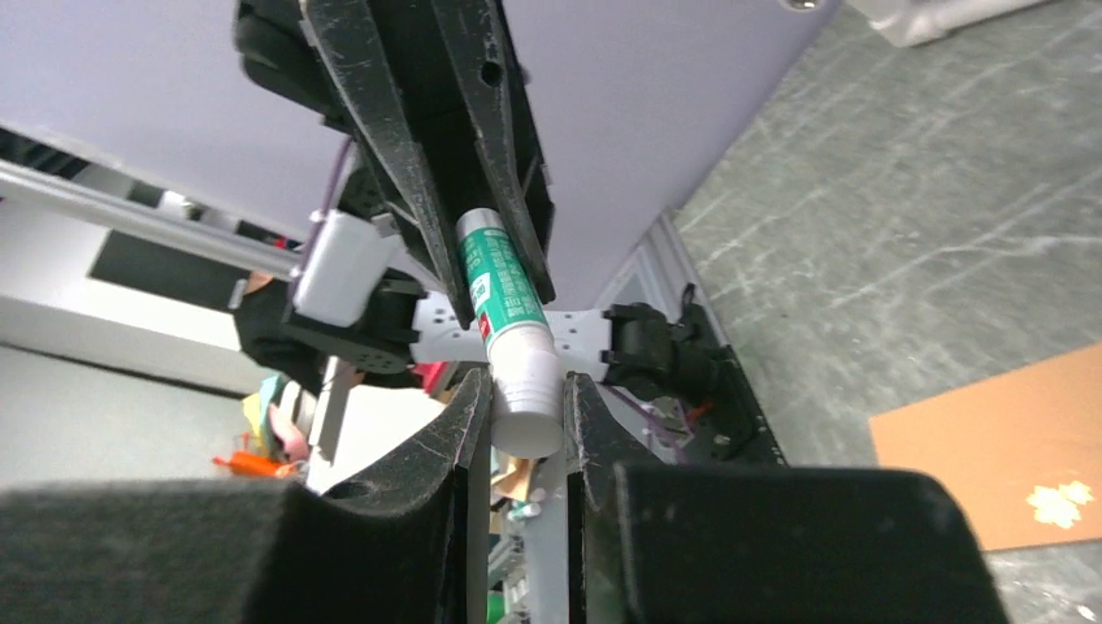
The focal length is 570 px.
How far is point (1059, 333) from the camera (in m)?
0.369
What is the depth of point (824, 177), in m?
0.592
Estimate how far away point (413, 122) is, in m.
0.195
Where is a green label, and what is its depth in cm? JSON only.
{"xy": [503, 293], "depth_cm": 16.4}
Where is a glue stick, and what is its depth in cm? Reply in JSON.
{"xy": [525, 369], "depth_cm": 14.0}
